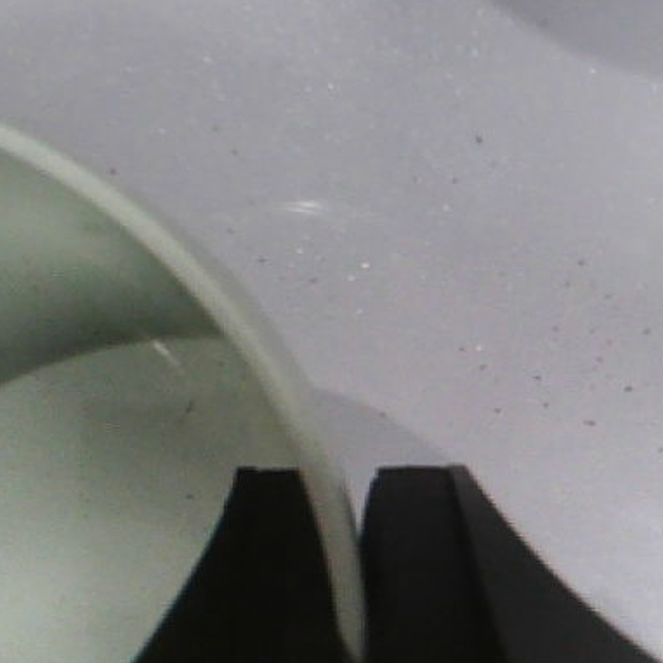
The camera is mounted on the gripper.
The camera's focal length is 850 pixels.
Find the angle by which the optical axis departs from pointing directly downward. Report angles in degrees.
Around 16 deg.
